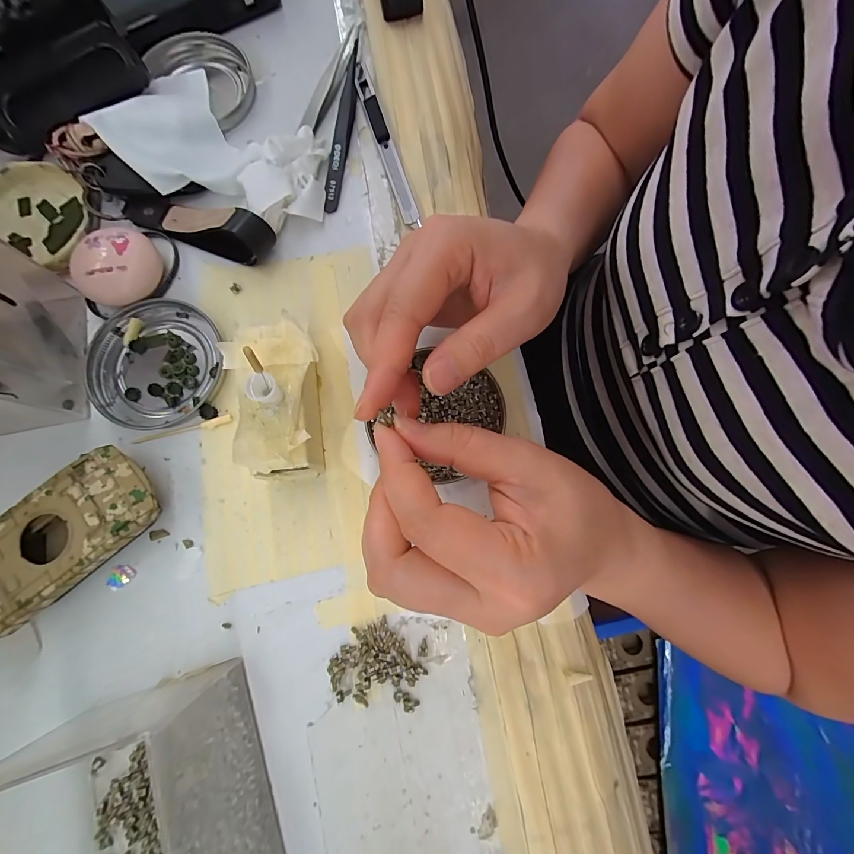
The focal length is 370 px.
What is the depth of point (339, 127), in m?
0.249
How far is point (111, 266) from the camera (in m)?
0.217
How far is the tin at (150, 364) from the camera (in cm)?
22.6
